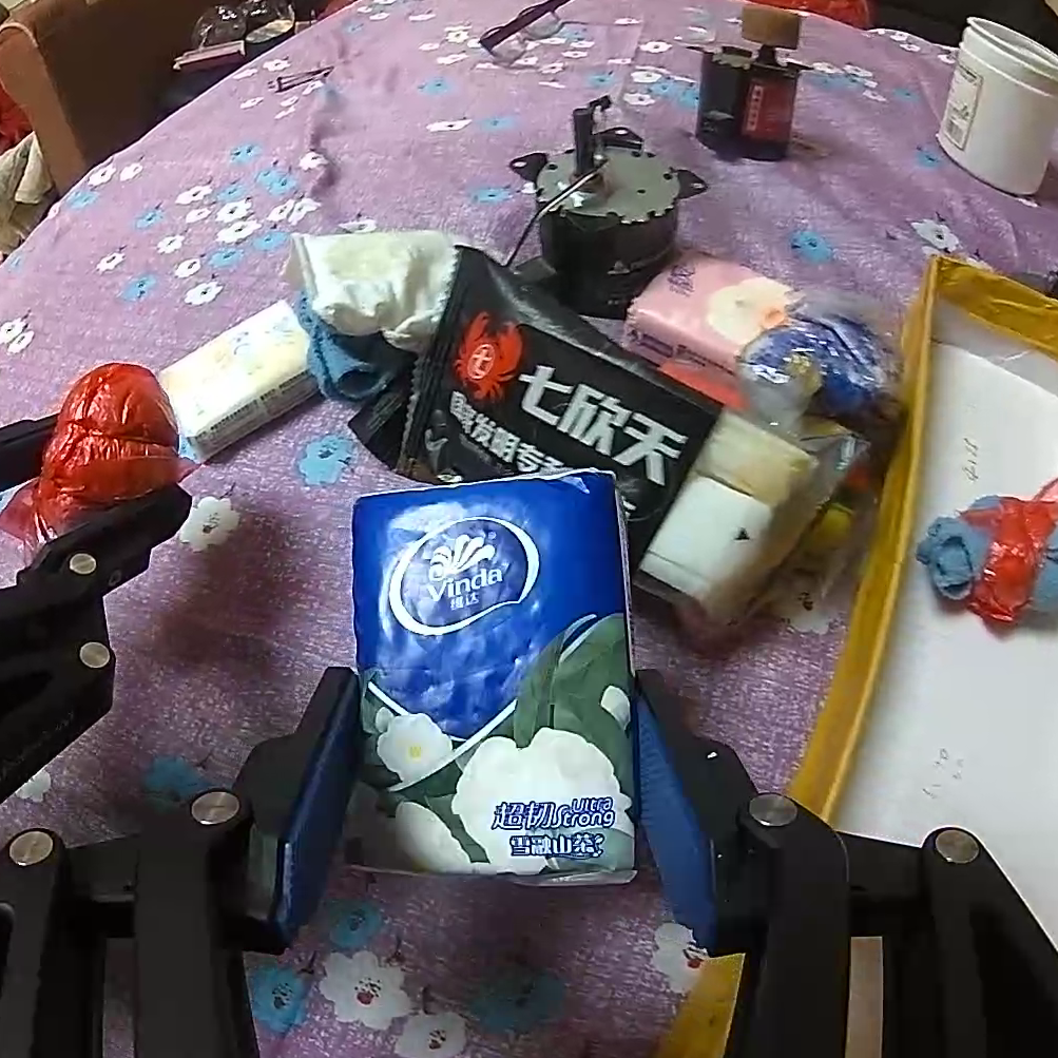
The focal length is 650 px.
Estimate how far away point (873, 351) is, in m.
0.17
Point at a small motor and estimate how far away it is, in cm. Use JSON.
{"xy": [611, 196], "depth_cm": 22.0}
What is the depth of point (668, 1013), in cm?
12.9
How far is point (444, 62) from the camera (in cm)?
43.8
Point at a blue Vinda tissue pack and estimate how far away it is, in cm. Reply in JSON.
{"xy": [494, 653], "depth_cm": 10.9}
